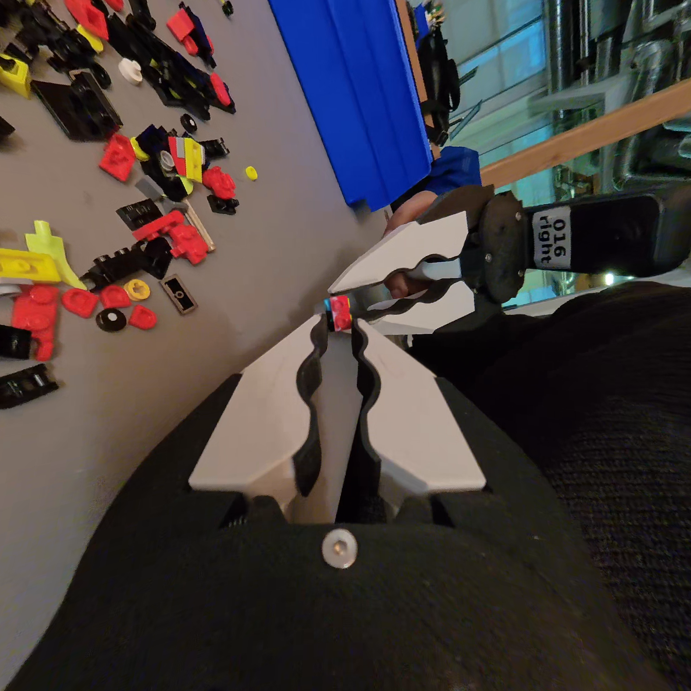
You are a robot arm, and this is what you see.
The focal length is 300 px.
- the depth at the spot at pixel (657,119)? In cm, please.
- around 203.2 cm
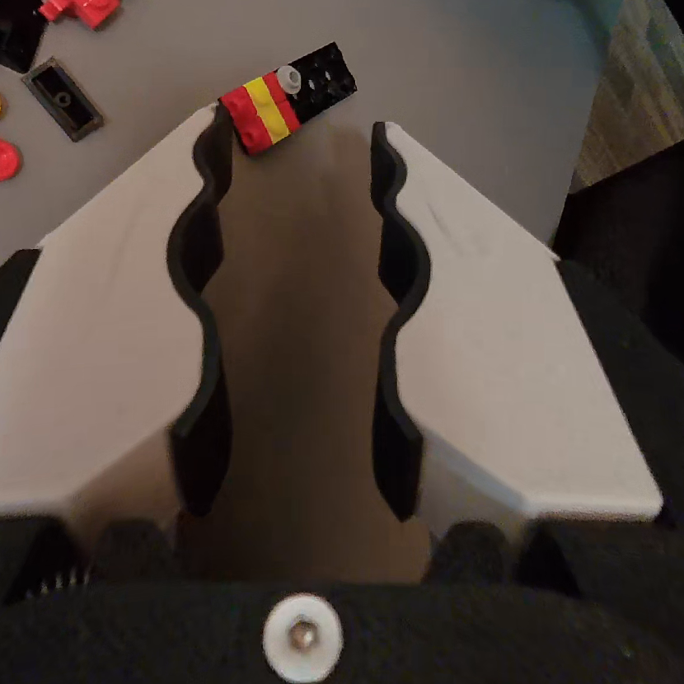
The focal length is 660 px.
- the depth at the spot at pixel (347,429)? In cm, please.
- around 18.1 cm
